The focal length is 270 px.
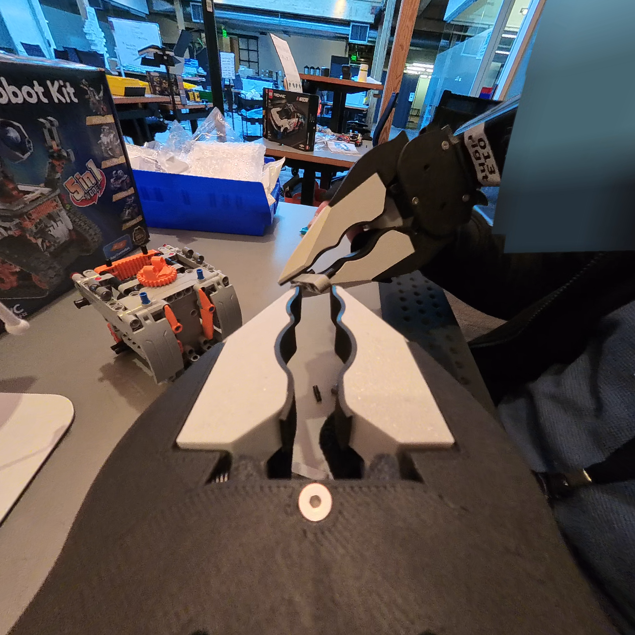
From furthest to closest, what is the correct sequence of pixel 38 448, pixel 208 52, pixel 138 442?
1. pixel 208 52
2. pixel 38 448
3. pixel 138 442

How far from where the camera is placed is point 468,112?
57.32 inches

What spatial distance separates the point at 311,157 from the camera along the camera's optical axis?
150.1cm

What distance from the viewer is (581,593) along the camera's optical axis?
0.04 meters

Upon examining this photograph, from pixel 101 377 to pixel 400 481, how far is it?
305 millimetres

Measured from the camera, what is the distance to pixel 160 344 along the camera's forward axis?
20.2cm

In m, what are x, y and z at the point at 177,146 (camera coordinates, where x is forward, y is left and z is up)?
(0.490, 0.257, 0.315)

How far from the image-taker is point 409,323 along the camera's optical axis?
1.104ft

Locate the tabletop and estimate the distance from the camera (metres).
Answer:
[68,360], 0.267 metres

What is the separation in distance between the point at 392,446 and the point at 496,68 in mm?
5606

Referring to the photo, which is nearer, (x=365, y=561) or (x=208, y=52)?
(x=365, y=561)

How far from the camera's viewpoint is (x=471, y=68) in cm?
403.4

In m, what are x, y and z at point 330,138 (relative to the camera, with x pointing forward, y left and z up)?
(1.934, -0.092, 1.303)

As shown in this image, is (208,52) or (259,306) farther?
(208,52)

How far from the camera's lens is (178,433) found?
65mm

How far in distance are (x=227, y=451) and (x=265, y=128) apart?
211.2 cm

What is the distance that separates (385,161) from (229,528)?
0.687 feet

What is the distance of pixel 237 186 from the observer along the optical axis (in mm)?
459
